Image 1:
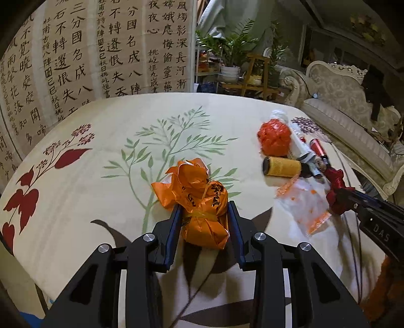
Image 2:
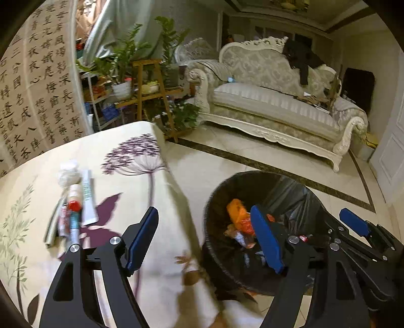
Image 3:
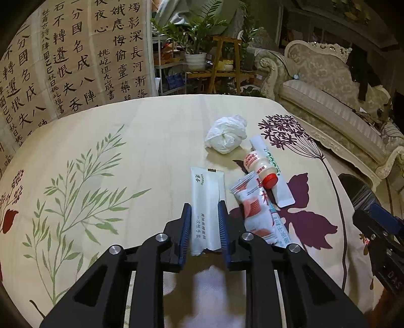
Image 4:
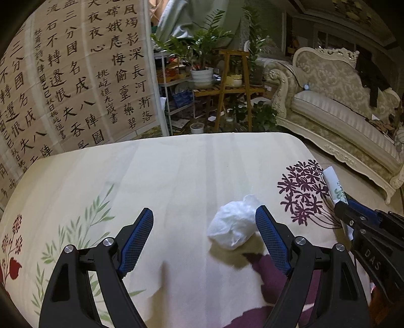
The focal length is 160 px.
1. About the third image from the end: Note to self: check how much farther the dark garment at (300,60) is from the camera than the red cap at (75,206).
approximately 105.2 centimeters
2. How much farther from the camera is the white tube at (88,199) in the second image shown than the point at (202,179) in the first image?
5.3 centimeters
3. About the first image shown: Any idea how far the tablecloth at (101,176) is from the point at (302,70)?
approximately 490.7 centimeters
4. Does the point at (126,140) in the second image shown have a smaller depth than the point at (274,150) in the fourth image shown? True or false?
false
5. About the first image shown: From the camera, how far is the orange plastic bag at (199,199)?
approximately 11.4 centimeters
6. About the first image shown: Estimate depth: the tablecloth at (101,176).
approximately 17.7 centimeters
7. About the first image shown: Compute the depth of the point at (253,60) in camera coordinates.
approximately 93.0 centimeters
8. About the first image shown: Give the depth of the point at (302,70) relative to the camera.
approximately 299.8 centimeters
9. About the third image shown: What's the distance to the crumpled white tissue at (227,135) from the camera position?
approximately 17.3 centimeters
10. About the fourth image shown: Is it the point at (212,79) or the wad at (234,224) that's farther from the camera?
the point at (212,79)
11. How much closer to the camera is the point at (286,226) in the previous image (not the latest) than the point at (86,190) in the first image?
3.1 centimeters
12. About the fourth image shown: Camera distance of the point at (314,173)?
approximately 19.3 centimeters
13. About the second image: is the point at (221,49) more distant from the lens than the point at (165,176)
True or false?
true
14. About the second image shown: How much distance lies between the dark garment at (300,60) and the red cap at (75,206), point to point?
approximately 213.3 centimeters
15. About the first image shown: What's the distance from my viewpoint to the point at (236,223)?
approximately 9.2 centimeters
